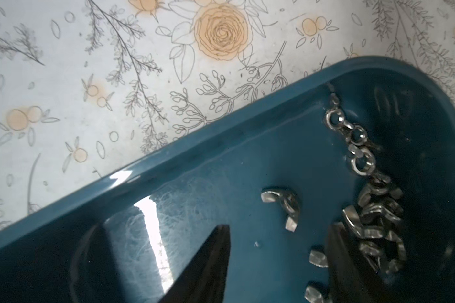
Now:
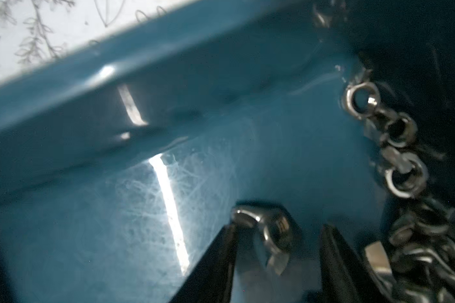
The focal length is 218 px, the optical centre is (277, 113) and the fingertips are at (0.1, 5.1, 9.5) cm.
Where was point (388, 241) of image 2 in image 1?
[357, 204]
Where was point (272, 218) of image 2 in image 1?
[286, 195]
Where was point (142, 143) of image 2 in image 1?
[207, 153]
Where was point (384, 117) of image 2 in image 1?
[348, 128]
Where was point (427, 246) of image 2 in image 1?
[379, 203]
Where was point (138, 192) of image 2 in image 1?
[201, 185]
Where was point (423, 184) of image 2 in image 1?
[373, 166]
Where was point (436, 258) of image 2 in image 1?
[385, 210]
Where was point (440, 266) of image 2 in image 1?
[387, 213]
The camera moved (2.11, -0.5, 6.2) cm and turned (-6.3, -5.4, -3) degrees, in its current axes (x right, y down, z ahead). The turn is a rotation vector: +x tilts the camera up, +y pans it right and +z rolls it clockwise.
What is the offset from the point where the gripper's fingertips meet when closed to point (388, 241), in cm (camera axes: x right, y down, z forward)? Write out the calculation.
Match in image 1: (357, 204)
Lens distortion: small
Without the rotation = (357, 204) rotated by (6.3, 5.4, 3) degrees = (373, 184)
Disparity in y = 184 - 241 = -57 px
Pixels from centre = 184 - 113 = 71 px
Depth = (focal length * move down - pixels from centre * move ahead) / disparity = (218 * (-0.5) - 71 * 6.2) / (-57) = (-109 - 440.2) / (-57) = -549.2 / (-57) = 9.6 cm
Right of the camera: about 4.9 cm
Down from the camera: about 5.3 cm
From the fingertips = (right, down, depth) - fingertips = (4.9, 5.3, 9.6) - (0.1, 5.1, 9.5) = (4.8, 0.2, 0.1) cm
If I closed now, would that point be between the fingertips? maybe
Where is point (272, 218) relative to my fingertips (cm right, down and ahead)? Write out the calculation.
Match in image 1: (286, 195)
Lens distortion: small
Without the rotation = (286, 195) rotated by (6.3, 5.4, 3) degrees = (302, 170)
Disparity in y = 170 - 218 = -48 px
Pixels from centre = 170 - 113 = 57 px
Depth = (focal length * move down - pixels from centre * move ahead) / disparity = (218 * (-0.5) - 57 * 6.2) / (-48) = (-109 - 353.4) / (-48) = -462.4 / (-48) = 9.6 cm
Right of the camera: about -0.2 cm
Down from the camera: about 4.3 cm
From the fingertips = (right, down, depth) - fingertips = (-0.2, 4.3, 9.6) - (0.1, 5.1, 9.5) = (-0.3, -0.8, 0.1) cm
If I closed now, would that point be between the fingertips? yes
